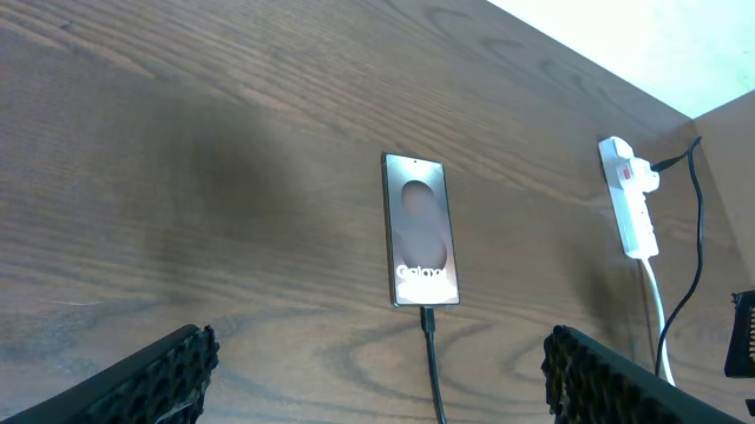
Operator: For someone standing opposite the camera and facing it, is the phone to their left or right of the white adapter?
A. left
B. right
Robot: B. right
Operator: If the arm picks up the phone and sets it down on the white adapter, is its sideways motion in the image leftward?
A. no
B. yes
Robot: A. no
